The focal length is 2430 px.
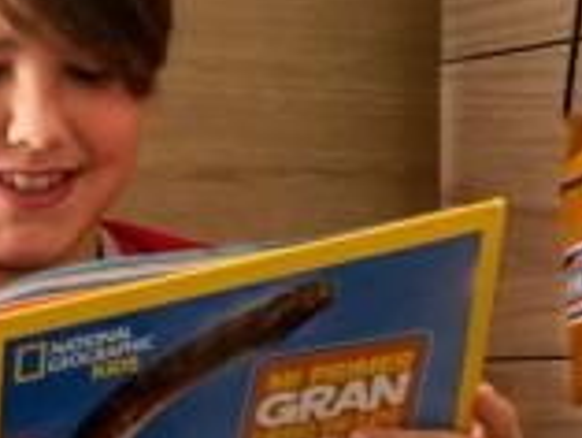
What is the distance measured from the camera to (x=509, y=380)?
1468 mm

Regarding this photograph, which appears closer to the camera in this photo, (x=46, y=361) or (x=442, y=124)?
(x=46, y=361)

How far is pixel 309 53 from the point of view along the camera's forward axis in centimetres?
162

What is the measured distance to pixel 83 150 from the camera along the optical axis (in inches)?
43.7

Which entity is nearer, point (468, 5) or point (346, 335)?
point (346, 335)

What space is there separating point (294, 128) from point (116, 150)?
1.66 ft

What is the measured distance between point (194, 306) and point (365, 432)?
0.13 m

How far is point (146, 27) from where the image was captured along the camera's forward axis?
112 centimetres

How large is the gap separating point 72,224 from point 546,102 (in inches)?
16.2

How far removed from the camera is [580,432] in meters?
1.39

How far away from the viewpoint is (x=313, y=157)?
1.63 m

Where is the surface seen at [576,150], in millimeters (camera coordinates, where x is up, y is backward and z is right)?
(38, -1379, 160)

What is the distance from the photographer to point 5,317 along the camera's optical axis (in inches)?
34.1

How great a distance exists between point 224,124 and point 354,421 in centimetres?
58

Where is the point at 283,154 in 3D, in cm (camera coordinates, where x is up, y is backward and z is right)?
(4, -161, -1)

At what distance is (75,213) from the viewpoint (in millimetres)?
1127

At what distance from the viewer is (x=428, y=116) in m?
1.68

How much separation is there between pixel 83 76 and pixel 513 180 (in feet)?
1.41

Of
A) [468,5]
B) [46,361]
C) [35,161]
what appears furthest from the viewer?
[468,5]

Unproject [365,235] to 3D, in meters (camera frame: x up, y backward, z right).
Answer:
(-0.01, -0.98, 0.03)

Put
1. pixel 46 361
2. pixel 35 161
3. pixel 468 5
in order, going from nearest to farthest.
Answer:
pixel 46 361
pixel 35 161
pixel 468 5

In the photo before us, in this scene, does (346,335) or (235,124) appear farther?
(235,124)

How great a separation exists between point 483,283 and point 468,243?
0.08 ft
